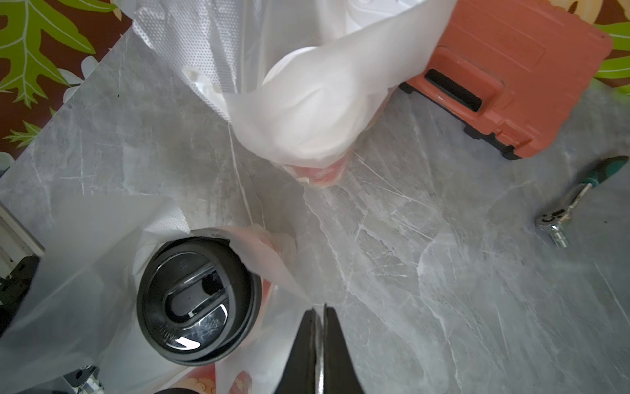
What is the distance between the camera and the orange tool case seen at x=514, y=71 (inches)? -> 11.5 in
